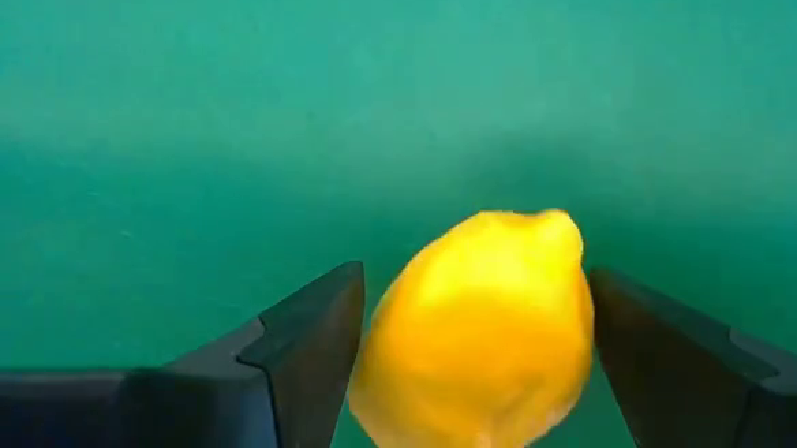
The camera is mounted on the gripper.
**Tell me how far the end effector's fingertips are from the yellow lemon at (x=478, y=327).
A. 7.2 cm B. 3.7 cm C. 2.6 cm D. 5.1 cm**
C. 2.6 cm

